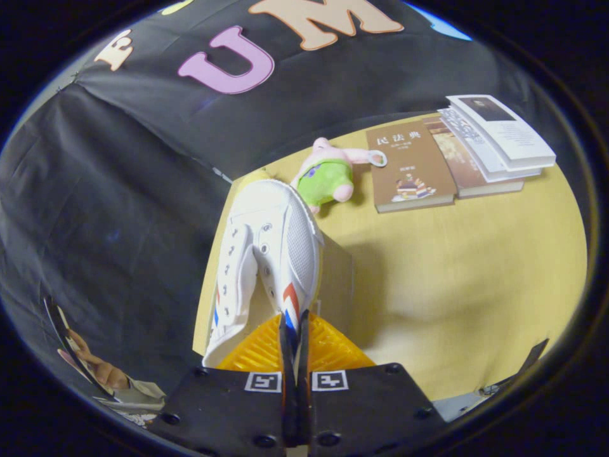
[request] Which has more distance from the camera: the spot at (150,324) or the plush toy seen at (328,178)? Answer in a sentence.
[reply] I think the spot at (150,324).
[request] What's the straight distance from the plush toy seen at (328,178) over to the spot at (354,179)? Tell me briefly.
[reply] Approximately 110 mm.
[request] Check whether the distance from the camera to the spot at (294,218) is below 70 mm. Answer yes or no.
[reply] no
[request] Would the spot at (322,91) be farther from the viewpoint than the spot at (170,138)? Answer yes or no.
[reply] no
